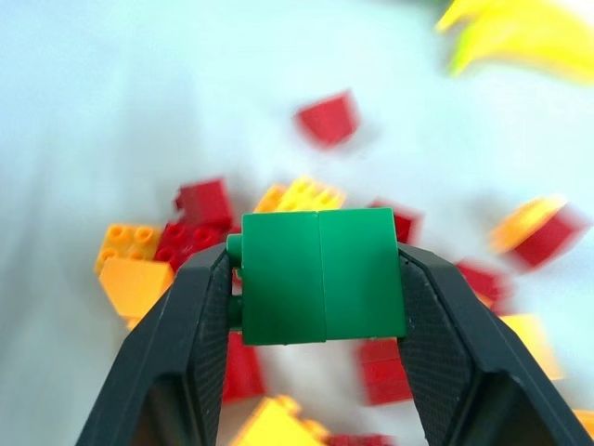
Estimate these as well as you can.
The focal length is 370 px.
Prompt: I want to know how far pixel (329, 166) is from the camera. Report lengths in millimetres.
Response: 225 millimetres.

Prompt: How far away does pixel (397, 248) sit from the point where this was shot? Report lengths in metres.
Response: 0.088 metres.

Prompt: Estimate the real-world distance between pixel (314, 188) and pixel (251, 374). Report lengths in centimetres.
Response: 9.7 centimetres.

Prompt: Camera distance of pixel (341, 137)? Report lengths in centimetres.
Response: 22.4 centimetres.

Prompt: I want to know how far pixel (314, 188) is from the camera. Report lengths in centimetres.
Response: 19.6 centimetres.

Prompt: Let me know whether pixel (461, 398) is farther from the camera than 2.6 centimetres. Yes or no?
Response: Yes.

